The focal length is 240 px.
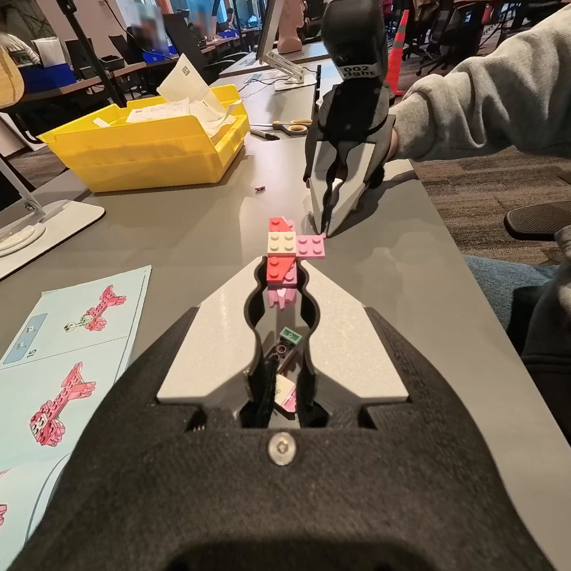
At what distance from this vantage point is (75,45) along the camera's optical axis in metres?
1.834

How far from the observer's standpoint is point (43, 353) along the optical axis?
217 mm

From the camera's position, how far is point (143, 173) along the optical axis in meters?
0.415

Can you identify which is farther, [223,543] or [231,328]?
[231,328]

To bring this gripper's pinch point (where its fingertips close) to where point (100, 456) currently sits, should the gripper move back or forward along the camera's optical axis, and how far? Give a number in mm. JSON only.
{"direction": "back", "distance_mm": 100}

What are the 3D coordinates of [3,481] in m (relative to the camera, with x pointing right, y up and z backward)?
(-0.153, -0.106, -0.129)

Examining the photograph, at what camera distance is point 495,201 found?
54.00 inches

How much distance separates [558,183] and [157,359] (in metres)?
2.175

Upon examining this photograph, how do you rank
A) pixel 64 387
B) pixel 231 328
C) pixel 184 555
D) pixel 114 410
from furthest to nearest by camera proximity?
pixel 64 387, pixel 231 328, pixel 114 410, pixel 184 555

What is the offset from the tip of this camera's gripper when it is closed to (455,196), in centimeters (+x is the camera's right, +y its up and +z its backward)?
(103.7, 52.9, -130.7)

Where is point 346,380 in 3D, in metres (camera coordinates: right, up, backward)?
(0.017, -0.027, -0.068)

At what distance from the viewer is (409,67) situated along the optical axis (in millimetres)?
3823

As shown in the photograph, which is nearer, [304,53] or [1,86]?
[1,86]

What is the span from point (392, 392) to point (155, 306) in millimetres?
235

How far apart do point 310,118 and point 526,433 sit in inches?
28.99

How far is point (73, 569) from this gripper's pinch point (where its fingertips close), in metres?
0.134

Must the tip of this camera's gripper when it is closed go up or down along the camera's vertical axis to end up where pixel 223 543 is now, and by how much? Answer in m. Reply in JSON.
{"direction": "down", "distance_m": 0.057}

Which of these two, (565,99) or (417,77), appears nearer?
(565,99)

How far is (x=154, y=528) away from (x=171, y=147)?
447mm

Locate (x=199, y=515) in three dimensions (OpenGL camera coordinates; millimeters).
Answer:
(-15, -40, -41)

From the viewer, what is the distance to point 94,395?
182 millimetres

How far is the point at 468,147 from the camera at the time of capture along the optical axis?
29.0 centimetres

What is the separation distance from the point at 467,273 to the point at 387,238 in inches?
3.11

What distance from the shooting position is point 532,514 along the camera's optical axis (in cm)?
11.4

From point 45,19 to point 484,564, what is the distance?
26.847 feet

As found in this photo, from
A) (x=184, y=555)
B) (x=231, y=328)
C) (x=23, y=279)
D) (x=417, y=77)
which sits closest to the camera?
(x=184, y=555)

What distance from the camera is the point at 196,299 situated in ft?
0.780
